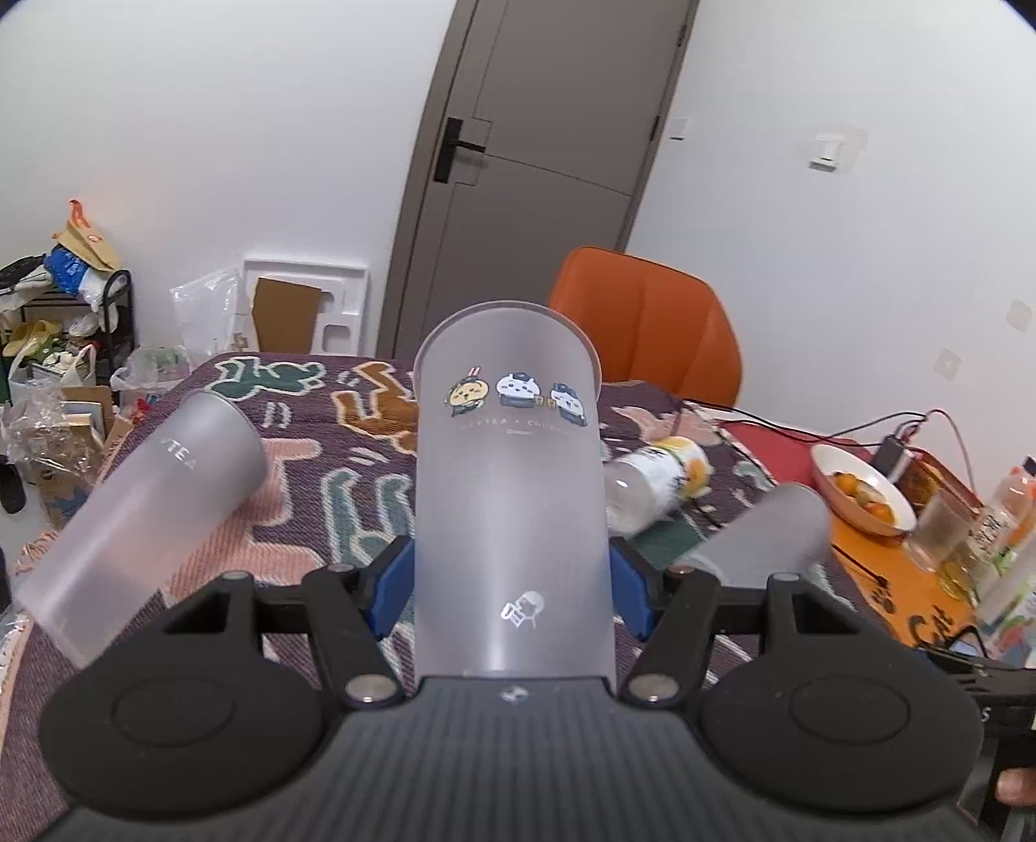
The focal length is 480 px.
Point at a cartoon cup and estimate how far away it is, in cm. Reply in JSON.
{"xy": [512, 577], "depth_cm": 11.3}
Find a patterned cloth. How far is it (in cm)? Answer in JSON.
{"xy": [336, 422], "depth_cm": 42.3}
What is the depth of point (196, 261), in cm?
136.3
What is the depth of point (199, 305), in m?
1.272
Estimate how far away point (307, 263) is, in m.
1.504
